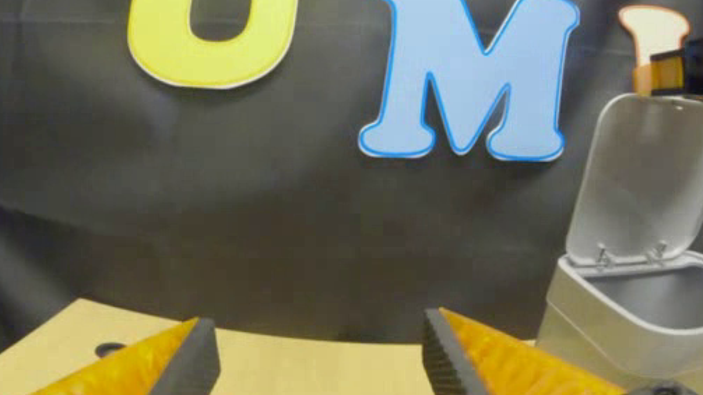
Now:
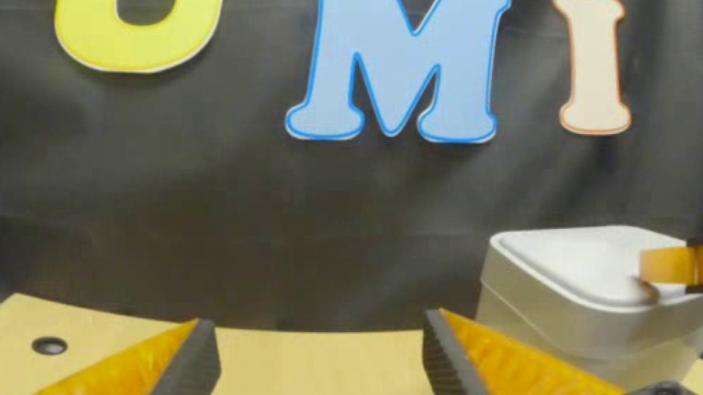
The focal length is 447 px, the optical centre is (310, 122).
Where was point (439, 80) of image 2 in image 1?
[509, 99]
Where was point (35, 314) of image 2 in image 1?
[98, 321]
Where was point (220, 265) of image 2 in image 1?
[288, 278]
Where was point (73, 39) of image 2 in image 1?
[146, 53]
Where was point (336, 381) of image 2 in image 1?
[394, 393]
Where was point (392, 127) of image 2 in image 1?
[462, 145]
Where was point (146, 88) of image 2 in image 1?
[219, 103]
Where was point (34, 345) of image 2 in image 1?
[97, 350]
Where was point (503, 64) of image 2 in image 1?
[572, 83]
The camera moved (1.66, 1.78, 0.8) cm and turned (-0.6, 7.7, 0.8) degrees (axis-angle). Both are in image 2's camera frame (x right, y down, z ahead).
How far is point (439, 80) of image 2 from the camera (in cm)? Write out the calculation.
In image 1: (509, 99)
Lens distortion: too large to triangulate
Depth ≈ 53.9 cm
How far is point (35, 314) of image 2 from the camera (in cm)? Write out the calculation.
In image 1: (98, 321)
Lens distortion: too large to triangulate
Depth ≈ 51.2 cm
